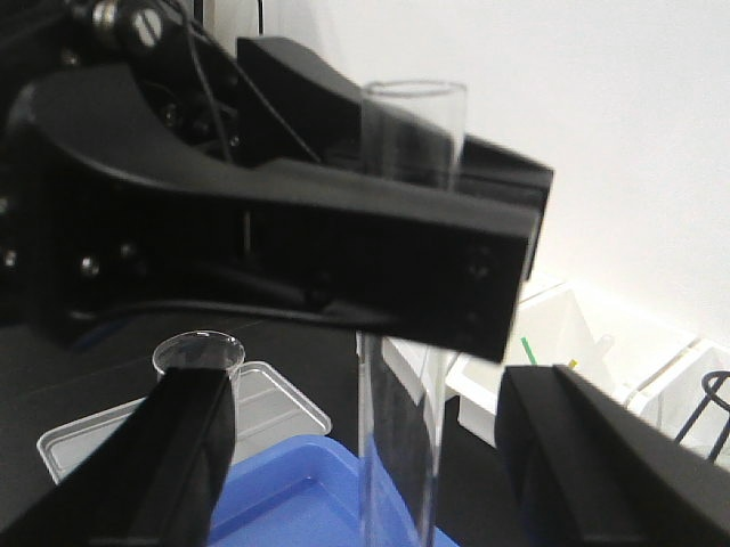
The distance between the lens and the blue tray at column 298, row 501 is 48.6 centimeters.
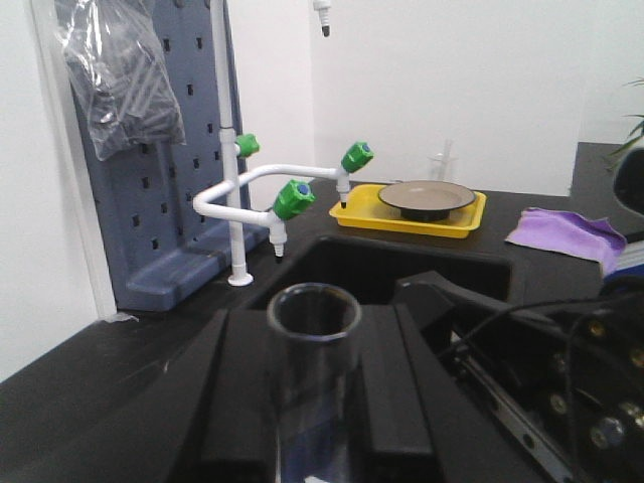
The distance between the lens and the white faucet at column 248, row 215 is 69.6 centimeters.
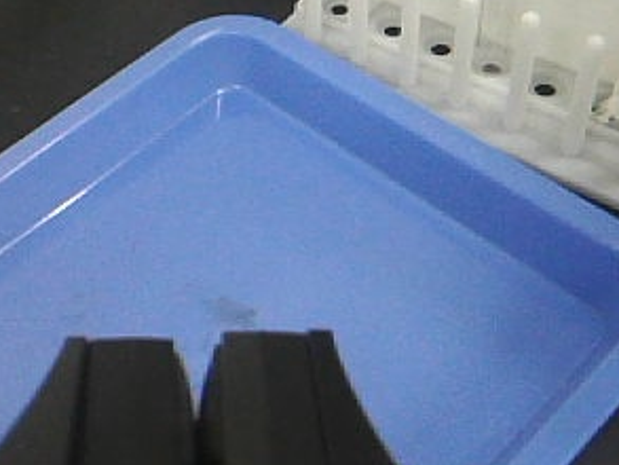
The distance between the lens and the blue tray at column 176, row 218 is 47.5 centimeters.
